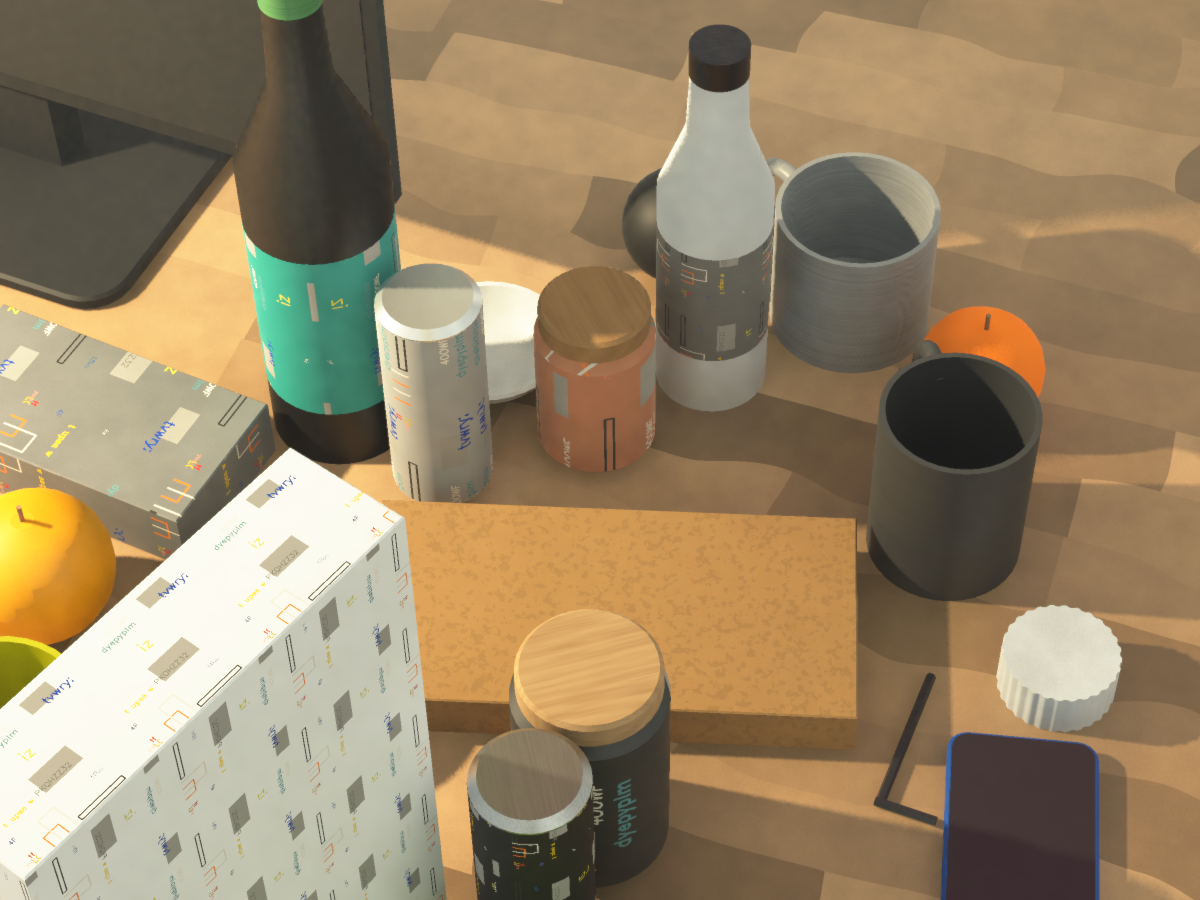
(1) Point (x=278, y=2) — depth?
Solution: 1.18 m or so.
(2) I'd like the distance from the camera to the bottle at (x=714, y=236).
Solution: It's 1.31 m away.
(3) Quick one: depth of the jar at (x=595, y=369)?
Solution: The depth is 1.31 m.
